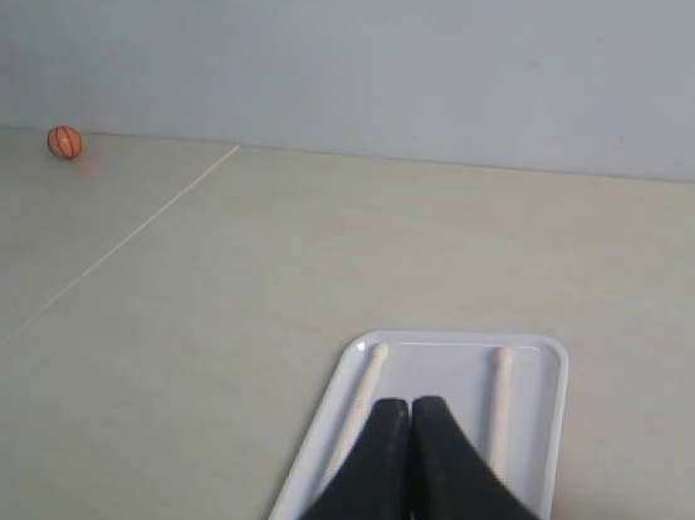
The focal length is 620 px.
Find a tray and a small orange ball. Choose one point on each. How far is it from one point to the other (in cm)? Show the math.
Tray: pixel (557, 373), depth ≈ 47.4 cm
Small orange ball: pixel (64, 141), depth ≈ 110.3 cm
Difference across the image ≈ 77.6 cm
Depth difference = 110.3 - 47.4 = 62.9 cm
Straight-line distance = √(difference across the image² + depth difference²) = √(77.6² + 62.9²) = 99.9 cm
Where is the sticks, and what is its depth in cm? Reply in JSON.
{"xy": [503, 396], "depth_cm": 47.1}
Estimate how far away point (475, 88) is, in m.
0.655
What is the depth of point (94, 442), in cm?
56.8
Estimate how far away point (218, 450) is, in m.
0.519
